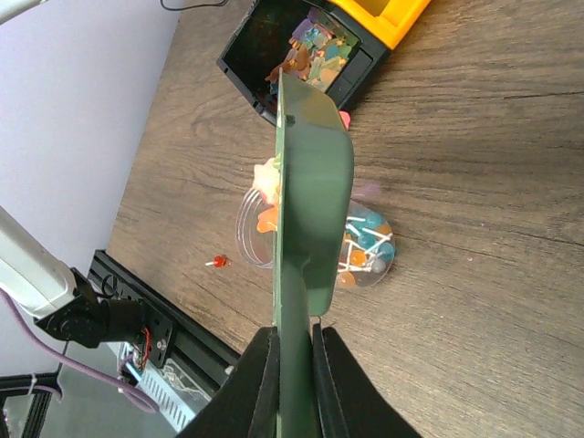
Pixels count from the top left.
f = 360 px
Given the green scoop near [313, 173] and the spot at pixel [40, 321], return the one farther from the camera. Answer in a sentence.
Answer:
Looking at the green scoop near [313, 173] and the spot at pixel [40, 321], the one further back is the spot at pixel [40, 321].
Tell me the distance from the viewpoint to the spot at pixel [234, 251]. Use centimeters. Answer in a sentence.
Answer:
The spot at pixel [234, 251] lies at roughly 46cm from the camera.
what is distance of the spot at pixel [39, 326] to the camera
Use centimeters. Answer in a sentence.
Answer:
Seen from the camera, the spot at pixel [39, 326] lies at a depth of 44cm.
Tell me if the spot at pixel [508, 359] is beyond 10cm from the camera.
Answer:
yep
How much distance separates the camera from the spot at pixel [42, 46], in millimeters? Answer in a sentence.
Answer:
From the viewpoint of this photo, the spot at pixel [42, 46] is 656mm away.
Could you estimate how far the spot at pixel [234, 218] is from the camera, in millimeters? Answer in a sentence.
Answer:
The spot at pixel [234, 218] is at a depth of 472mm.
